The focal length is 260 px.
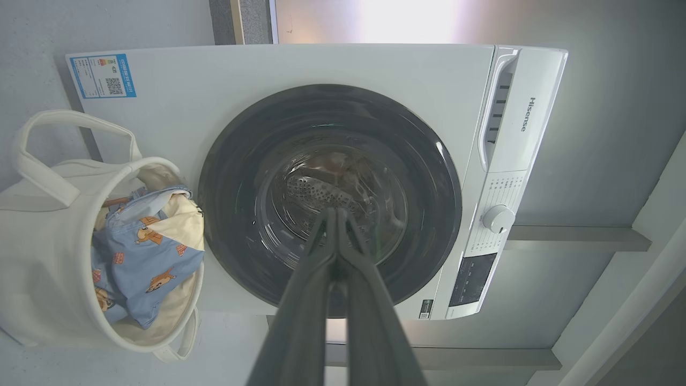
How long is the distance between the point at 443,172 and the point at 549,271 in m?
1.55

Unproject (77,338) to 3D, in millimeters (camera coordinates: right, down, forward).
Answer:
(-382, 222, 363)

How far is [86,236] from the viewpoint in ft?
0.97

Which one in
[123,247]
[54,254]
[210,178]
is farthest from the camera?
[210,178]

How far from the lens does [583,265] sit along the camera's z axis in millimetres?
1466

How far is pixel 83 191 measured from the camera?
0.32 metres

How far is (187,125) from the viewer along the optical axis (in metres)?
0.46

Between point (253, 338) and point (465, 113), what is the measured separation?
5.182 ft

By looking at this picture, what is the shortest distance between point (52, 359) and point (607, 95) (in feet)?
6.53

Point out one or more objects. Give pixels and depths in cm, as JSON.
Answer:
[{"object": "wall", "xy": [600, 107], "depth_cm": 115.4}]

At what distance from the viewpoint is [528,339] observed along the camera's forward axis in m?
1.74

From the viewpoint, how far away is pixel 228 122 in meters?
0.46

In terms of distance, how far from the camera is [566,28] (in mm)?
1062

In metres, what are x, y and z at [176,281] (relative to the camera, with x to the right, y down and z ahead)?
(-0.300, 0.175, 0.478)

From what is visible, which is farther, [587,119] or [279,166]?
[587,119]

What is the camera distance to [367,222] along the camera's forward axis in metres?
0.56

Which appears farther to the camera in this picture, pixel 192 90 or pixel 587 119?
pixel 587 119

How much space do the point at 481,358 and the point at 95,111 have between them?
7.703ft
